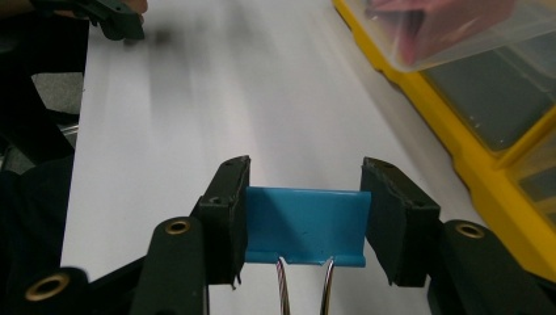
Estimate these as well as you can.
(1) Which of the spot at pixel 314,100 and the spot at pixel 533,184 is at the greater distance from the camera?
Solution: spot at pixel 314,100
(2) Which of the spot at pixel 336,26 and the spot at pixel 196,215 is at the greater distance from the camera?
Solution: spot at pixel 336,26
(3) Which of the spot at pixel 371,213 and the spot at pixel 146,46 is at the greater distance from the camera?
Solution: spot at pixel 146,46
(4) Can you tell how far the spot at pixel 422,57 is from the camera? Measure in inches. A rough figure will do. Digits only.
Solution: 3
